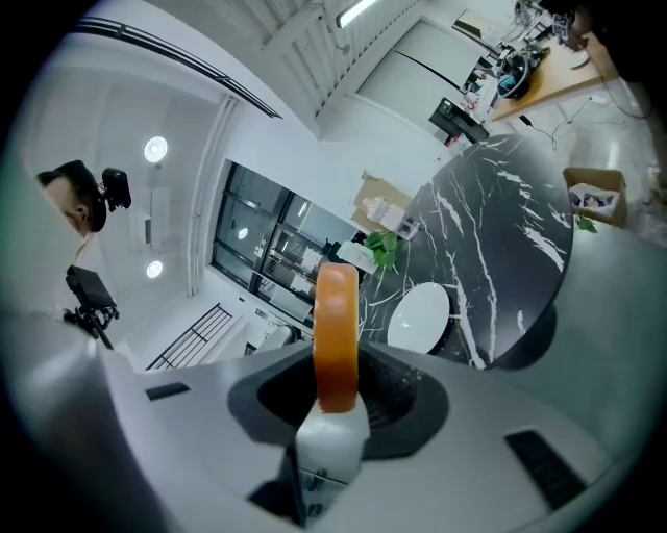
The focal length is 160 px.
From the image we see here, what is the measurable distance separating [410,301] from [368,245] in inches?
18.73

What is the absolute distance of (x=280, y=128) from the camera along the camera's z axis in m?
2.651

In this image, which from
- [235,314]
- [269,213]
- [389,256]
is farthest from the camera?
[235,314]

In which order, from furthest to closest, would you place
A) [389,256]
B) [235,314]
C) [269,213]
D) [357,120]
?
[235,314] > [269,213] > [357,120] > [389,256]

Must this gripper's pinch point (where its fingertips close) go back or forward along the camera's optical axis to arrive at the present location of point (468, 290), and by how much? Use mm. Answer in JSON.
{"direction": "forward", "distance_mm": 91}

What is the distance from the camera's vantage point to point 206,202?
3390 mm

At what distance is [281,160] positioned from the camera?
2961mm

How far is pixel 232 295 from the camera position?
442.9 centimetres

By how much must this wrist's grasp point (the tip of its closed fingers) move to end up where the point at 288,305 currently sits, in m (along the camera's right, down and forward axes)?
(-1.531, 1.185, 4.483)

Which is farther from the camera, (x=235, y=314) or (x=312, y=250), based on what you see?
(x=235, y=314)

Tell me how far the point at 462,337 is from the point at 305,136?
150.69 inches

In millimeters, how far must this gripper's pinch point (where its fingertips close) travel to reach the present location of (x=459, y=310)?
207

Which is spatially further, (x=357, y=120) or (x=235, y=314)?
(x=235, y=314)

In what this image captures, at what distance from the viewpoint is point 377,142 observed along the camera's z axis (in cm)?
255.9

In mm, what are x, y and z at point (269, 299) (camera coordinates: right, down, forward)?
(-2164, 1075, 4628)

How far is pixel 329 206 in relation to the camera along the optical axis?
324.9 cm

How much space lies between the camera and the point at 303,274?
4.178m

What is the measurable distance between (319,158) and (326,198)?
84.2 cm

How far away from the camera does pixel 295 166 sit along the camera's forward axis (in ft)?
9.761

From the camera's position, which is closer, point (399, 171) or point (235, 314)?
point (399, 171)

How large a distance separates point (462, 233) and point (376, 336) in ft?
1.023

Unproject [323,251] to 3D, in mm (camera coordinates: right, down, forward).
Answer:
(-277, -251, 2872)

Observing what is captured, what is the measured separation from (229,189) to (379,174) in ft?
12.915

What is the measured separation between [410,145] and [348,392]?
367.0cm

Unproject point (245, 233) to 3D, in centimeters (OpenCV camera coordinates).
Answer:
(-265.2, -89.3, 405.5)

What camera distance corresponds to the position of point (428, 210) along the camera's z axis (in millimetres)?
482

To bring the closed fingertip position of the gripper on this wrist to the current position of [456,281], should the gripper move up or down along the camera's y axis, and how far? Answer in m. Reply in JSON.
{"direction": "up", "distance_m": 0.025}
